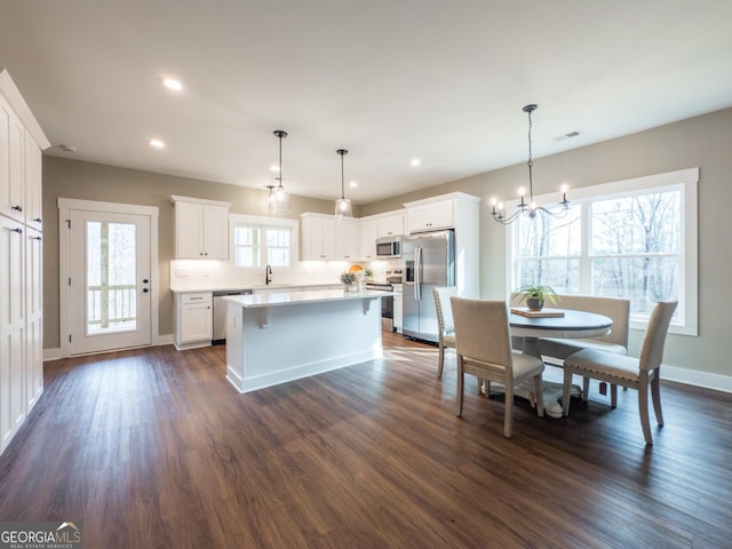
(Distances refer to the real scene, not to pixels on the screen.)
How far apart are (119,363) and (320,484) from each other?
3686mm

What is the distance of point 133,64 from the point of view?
7.70ft

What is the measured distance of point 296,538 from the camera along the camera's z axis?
1454mm

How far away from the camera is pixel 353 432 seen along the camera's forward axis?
237 centimetres

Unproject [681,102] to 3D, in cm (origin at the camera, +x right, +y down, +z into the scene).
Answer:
(292, -160, 294)

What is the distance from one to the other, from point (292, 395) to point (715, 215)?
4.55 metres

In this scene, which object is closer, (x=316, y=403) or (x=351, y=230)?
(x=316, y=403)

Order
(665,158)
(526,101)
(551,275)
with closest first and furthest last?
(526,101), (665,158), (551,275)

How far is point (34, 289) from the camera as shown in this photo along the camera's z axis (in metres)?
2.75

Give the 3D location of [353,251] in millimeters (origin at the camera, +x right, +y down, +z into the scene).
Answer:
(-267, -522, 7039)

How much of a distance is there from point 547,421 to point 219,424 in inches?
102

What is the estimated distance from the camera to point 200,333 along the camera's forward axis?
4832mm

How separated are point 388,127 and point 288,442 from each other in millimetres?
3138

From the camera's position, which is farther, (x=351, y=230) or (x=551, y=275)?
(x=351, y=230)

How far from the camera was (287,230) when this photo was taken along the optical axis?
21.0 feet

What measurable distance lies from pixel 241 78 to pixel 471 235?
149 inches

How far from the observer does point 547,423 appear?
98.3 inches

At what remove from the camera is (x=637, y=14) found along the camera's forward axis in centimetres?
190

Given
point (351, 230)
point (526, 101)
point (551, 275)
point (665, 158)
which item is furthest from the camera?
point (351, 230)

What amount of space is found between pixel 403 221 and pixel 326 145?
2.50 meters

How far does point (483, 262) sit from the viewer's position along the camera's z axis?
16.7 feet

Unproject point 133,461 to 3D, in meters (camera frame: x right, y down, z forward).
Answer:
(-1.48, 1.19, 2.01)

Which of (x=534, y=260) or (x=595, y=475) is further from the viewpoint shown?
(x=534, y=260)
